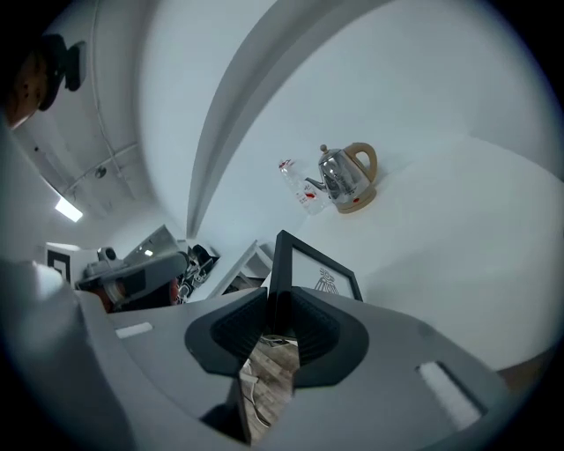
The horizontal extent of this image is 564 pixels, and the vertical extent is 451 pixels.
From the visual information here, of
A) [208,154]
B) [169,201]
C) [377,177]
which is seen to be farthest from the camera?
[169,201]

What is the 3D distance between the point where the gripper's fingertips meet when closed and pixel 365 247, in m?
0.251

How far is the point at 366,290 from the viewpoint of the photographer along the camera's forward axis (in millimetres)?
192

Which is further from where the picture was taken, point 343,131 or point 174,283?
point 343,131

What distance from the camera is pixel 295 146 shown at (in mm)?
563

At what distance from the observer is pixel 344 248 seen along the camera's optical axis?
12.46 inches

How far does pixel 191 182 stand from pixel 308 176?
98.8 cm

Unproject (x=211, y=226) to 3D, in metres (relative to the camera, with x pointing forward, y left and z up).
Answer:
(1.813, 1.036, -0.047)

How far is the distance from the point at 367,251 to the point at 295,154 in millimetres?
527

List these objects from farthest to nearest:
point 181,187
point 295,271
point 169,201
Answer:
point 169,201 > point 181,187 > point 295,271

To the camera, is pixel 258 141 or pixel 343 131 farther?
pixel 258 141

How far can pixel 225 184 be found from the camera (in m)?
1.013

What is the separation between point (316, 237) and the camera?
458mm

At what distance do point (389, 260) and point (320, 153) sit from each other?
1.645 feet

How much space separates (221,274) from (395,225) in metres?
1.133

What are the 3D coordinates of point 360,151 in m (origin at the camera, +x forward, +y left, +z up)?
(0.378, -0.265, 0.242)

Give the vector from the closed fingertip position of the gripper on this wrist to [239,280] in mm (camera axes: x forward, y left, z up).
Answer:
(2749, 994, -1269)

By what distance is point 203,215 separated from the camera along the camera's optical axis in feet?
5.604

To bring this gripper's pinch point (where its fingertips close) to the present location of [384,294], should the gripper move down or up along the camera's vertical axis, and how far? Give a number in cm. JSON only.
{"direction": "down", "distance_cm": 5.8}

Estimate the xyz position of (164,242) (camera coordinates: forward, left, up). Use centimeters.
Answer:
(340.6, 378.9, -61.3)

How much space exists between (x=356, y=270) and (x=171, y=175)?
1.743 meters

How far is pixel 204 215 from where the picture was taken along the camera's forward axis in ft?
5.540

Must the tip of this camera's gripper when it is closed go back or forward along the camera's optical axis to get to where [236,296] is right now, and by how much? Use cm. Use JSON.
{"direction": "back", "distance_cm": 1.9}

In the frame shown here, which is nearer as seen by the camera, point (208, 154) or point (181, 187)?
point (208, 154)

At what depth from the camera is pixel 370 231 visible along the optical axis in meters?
0.295

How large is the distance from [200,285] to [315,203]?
1.404 m

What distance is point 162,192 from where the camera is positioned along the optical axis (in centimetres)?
177.9
